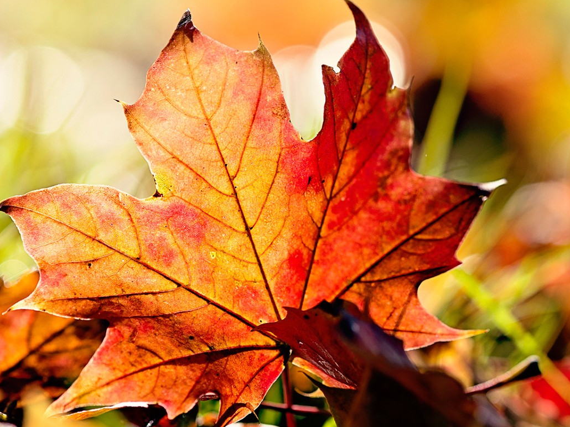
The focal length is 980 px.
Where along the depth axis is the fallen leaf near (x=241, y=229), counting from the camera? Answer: Approx. 8.7 inches
